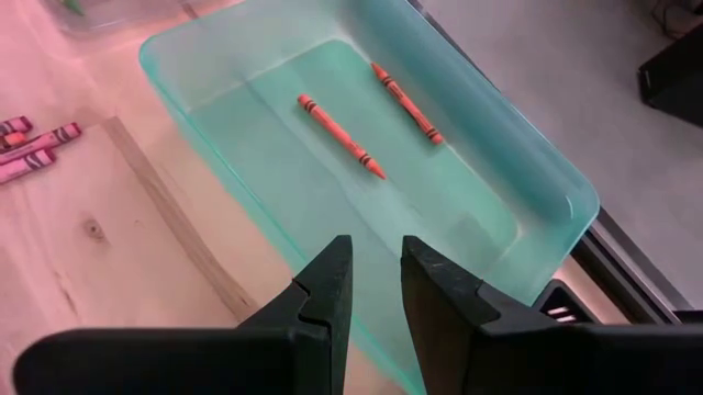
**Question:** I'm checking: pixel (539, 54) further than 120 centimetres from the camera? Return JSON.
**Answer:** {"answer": true}

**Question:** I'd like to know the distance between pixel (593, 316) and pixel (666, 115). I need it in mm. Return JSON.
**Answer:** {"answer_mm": 2247}

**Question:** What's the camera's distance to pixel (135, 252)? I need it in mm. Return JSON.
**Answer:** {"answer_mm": 216}

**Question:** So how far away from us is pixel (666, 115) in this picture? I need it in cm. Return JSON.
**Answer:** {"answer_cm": 182.5}

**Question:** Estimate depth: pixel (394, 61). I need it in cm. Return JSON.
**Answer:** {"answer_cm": 31.8}

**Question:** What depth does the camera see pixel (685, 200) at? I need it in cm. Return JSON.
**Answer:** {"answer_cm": 162.6}

